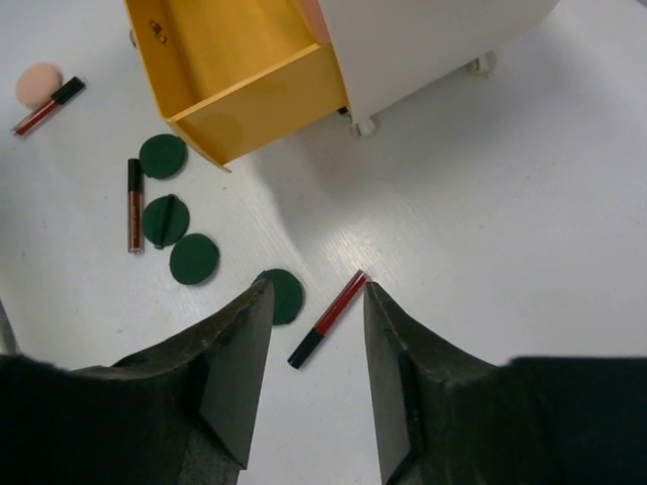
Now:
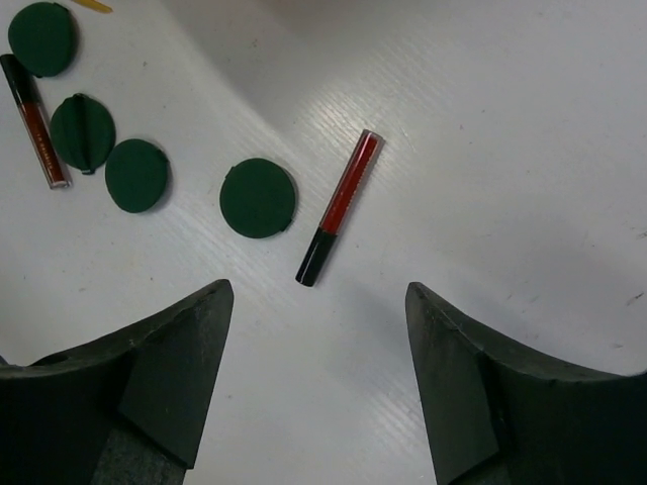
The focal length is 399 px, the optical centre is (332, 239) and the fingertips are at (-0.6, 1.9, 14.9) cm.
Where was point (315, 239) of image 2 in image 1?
[308, 336]
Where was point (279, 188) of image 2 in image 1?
[292, 293]
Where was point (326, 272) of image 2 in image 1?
[310, 361]
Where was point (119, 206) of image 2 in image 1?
[173, 276]
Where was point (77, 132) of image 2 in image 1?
[163, 219]
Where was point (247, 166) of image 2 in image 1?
[274, 272]
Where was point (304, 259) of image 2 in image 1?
[297, 348]
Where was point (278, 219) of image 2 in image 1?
[286, 315]
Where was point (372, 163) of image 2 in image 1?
[359, 292]
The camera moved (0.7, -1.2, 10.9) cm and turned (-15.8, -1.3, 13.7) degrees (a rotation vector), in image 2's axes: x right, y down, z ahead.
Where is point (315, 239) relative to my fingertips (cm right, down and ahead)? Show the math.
Same point in image 1: (308, 336)
Lens distortion: small
With the camera's turn undone = (308, 336) rotated by (15.8, 1.3, -13.7) degrees = (328, 227)
Disparity in x = 328 - 315 = 13 px
Pixels from centre = 328 - 332 = -4 px
Depth = (focal length * move right - pixels from centre * move ahead) / disparity = (399 * 0.7 - (-4) * 10.9) / 13 = (279.3 - (-43.6)) / 13 = 322.9 / 13 = 24.8 cm
Right of the camera = (x - centre x) * depth / focal length = (315 - 332) * 24.8 / 399 = -1.1 cm
Down from the camera = (y - centre y) * depth / focal length = (239 - 239) * 24.8 / 399 = 0.0 cm
From the fingertips = (right, down, depth) - fingertips = (-1.1, 0.0, 24.8) - (-0.6, 1.9, 14.9) = (-0.5, -1.9, 9.9) cm
Between the fingers? no
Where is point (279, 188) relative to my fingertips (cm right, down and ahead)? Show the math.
Same point in image 1: (292, 293)
Lens distortion: small
With the camera's turn undone = (292, 293) rotated by (15.8, 1.3, -13.7) degrees = (302, 190)
Disparity in x = 302 - 279 = 23 px
Pixels from centre = 302 - 332 = -30 px
Depth = (focal length * move right - pixels from centre * move ahead) / disparity = (399 * 0.7 - (-30) * 10.9) / 23 = (279.3 - (-327)) / 23 = 606.3 / 23 = 26.4 cm
Right of the camera = (x - centre x) * depth / focal length = (279 - 332) * 26.4 / 399 = -3.5 cm
Down from the camera = (y - centre y) * depth / focal length = (188 - 239) * 26.4 / 399 = -3.4 cm
From the fingertips = (right, down, depth) - fingertips = (-3.5, -3.4, 26.4) - (-0.6, 1.9, 14.9) = (-2.9, -5.3, 11.5) cm
Between the fingers? no
